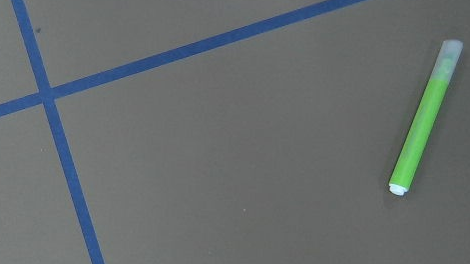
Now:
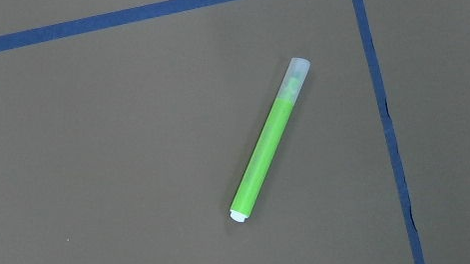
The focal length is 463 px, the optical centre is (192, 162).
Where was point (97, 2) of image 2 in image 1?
[262, 9]
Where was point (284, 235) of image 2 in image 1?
[445, 208]
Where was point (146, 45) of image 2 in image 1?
[305, 41]
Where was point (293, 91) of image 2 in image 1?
[447, 70]
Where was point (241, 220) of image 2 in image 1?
[401, 193]
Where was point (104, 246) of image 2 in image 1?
[275, 216]
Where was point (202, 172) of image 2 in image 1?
[360, 150]
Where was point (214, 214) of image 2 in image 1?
[373, 189]
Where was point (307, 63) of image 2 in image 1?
[460, 44]
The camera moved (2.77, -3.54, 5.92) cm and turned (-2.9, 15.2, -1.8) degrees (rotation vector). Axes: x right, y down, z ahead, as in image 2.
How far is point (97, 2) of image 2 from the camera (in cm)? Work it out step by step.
In image 1: (262, 9)
Lens distortion: small
Corrected for the turn = (262, 9) rotated by (2.9, -15.2, 1.8) degrees = (144, -16)
Parallax in x = 144 − 97 = 47 px
Pixels from centre = 144 − 192 = -48 px
Depth = (focal length × move right − pixels from centre × move ahead) / parallax = (463 × 2.77 − (-48) × 5.92) / 47 = (1282.51 − (-284.16)) / 47 = 1566.67 / 47 = 33.3 cm
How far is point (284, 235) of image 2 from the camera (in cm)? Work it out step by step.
In image 1: (445, 208)
Lens distortion: small
Corrected for the turn = (445, 208) rotated by (2.9, -15.2, 1.8) degrees = (301, 186)
Parallax in y = 186 − 235 = -49 px
Pixels from centre = 186 − 162 = 24 px
Depth = (focal length × move down − pixels from centre × move ahead) / parallax = (463 × (-3.54) − 24 × 5.92) / (-49) = (-1639.02 − 142.08) / (-49) = -1781.1 / (-49) = 36.3 cm
